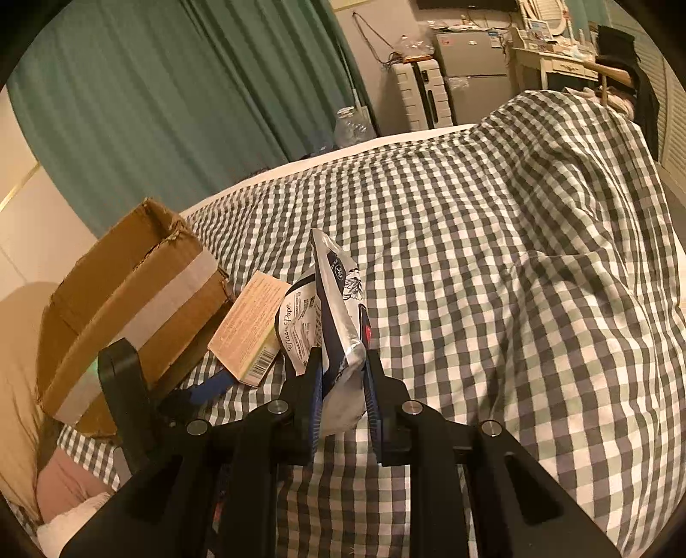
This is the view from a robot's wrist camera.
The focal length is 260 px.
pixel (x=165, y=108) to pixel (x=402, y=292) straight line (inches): 60.6
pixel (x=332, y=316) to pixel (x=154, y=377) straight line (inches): 9.7
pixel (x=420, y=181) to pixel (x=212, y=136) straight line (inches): 66.0
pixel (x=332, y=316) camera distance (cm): 11.6
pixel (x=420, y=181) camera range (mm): 318
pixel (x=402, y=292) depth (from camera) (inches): 9.6
